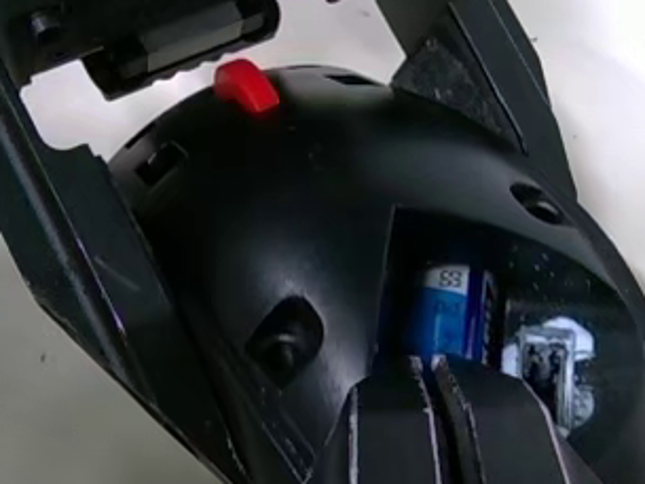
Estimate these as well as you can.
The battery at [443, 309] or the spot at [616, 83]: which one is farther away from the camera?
Of the battery at [443, 309] and the spot at [616, 83], the one farther from the camera is the spot at [616, 83].
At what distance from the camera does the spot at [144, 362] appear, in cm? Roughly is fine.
The camera sees the spot at [144, 362] at a depth of 11 centimetres.
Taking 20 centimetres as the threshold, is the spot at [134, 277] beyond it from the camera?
no
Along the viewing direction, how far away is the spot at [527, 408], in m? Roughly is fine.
From where the picture was taken, the spot at [527, 408] is about 0.08 metres away.
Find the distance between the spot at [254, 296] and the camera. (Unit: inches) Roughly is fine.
From the viewpoint of this photo, the spot at [254, 296] is 4 inches away.
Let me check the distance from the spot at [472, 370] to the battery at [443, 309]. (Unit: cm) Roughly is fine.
The battery at [443, 309] lies at a distance from the spot at [472, 370] of about 2 centimetres.
